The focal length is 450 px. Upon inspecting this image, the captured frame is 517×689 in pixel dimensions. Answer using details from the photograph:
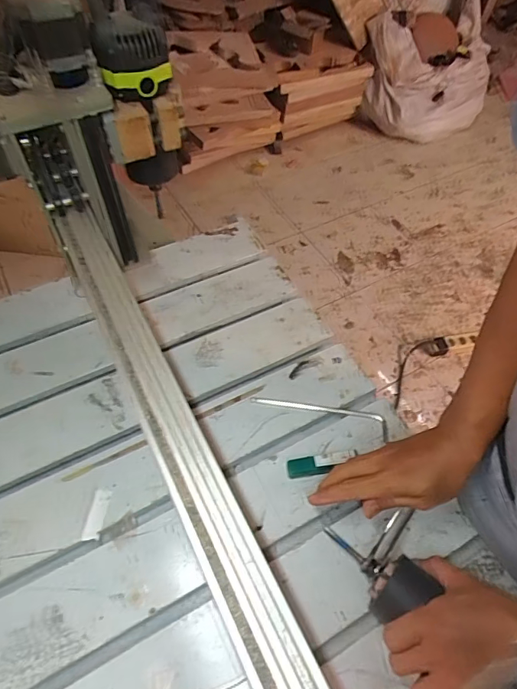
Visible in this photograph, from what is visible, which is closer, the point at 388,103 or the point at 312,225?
the point at 312,225

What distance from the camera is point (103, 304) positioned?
42.1 centimetres

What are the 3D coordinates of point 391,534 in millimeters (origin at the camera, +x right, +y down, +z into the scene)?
(145, 206, 492)

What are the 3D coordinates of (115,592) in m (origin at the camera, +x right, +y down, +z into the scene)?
(-0.150, 0.259, 0.478)

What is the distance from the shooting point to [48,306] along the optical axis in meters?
0.685

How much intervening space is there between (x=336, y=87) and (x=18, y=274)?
5.529 ft

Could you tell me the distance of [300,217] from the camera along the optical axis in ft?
6.454

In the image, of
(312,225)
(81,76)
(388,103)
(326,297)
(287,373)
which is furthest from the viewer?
(388,103)

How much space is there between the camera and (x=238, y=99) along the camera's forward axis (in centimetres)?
188.3

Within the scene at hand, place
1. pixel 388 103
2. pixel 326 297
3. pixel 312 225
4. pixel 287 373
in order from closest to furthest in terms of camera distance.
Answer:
1. pixel 287 373
2. pixel 326 297
3. pixel 312 225
4. pixel 388 103

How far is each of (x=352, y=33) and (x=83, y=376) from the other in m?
2.219

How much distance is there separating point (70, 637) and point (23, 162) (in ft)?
1.570

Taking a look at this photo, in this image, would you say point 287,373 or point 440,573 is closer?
point 440,573

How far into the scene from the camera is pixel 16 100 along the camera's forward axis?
414 mm

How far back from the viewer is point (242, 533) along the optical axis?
0.319 metres

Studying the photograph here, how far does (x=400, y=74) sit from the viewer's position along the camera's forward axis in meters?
2.113

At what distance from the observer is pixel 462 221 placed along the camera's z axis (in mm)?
1992

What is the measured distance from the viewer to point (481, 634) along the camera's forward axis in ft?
1.249

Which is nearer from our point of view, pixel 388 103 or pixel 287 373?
pixel 287 373

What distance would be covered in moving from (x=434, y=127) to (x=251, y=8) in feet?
3.510

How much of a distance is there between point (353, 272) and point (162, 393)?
5.047 feet

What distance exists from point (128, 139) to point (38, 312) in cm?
33.8

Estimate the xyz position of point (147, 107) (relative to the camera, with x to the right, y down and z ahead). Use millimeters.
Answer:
(-115, -247, 459)
